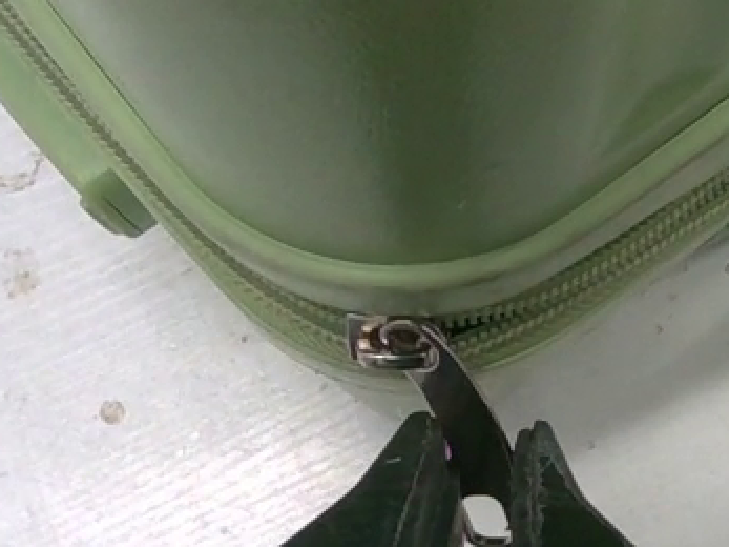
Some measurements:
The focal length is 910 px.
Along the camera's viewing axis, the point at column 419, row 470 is 0.12 meters out.
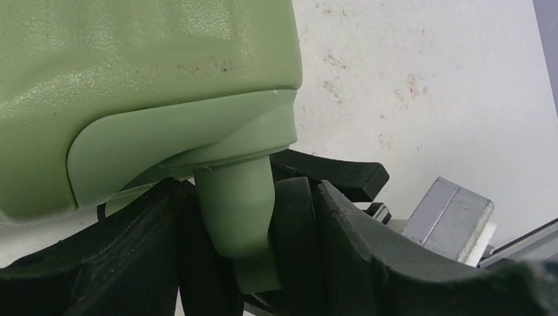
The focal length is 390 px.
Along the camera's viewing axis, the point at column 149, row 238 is 0.10 meters out.
